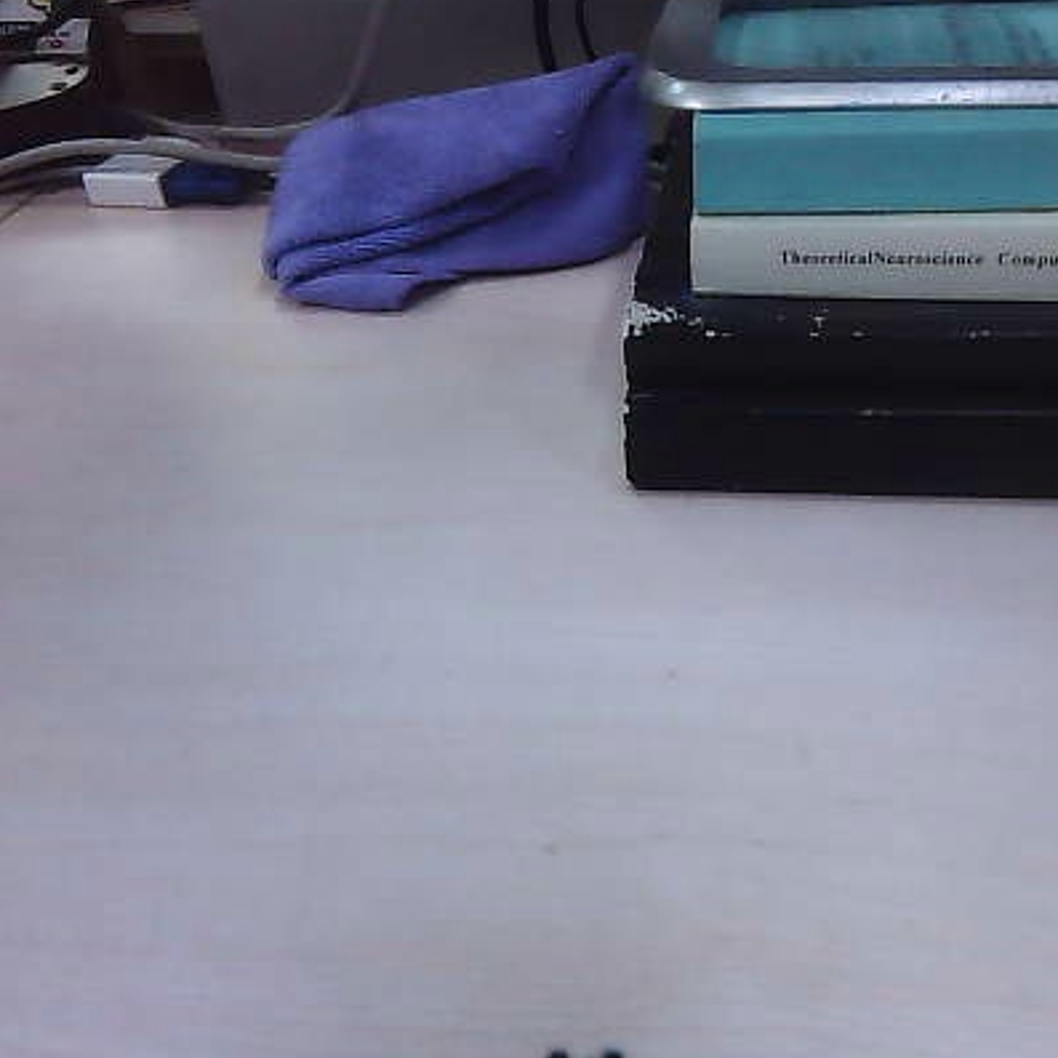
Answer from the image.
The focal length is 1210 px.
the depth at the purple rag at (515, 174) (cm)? 48.6 cm
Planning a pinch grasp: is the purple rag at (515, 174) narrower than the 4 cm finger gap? No
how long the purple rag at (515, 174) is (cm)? 15.5 cm
